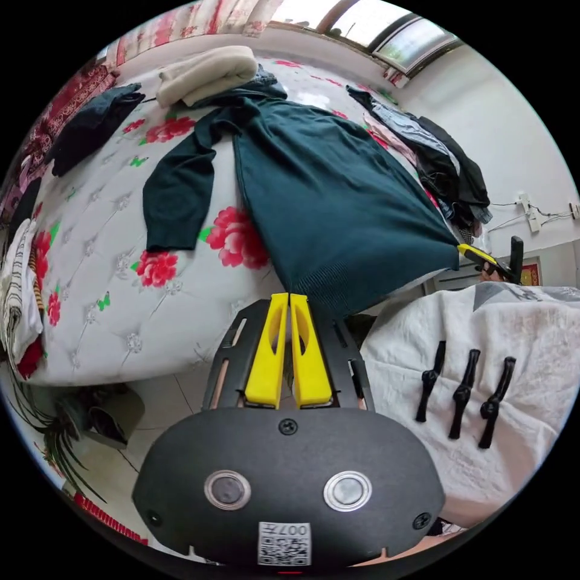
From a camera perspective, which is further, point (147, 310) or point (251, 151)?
point (251, 151)

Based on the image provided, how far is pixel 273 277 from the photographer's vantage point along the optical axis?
0.291 m

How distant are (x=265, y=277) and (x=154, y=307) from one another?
0.654ft

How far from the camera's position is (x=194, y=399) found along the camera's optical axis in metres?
0.861

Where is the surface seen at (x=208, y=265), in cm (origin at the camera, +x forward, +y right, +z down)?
(26.5, -13.9, -4.8)

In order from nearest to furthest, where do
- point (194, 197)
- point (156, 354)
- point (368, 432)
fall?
point (368, 432) < point (156, 354) < point (194, 197)

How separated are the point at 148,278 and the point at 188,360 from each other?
0.156 meters

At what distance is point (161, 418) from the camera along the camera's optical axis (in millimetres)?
734

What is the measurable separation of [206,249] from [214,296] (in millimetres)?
85

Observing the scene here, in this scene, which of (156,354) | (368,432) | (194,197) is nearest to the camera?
(368,432)

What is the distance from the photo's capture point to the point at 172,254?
0.249 m

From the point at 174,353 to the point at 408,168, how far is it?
1.055m

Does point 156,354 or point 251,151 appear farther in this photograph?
point 251,151

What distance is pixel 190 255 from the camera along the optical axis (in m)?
0.258

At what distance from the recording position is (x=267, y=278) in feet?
0.947

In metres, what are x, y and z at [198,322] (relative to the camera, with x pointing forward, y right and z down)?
(0.247, -0.149, 0.045)

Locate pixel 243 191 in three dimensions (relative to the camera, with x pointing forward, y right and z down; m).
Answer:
(0.283, -0.092, -0.196)

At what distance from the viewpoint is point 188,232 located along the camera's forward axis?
0.847ft

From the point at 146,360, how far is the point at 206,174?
0.371m

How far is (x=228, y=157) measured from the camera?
0.970 ft

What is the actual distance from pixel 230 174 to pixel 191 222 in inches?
5.33

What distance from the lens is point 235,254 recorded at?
28.1 centimetres

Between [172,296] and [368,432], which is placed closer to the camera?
[368,432]
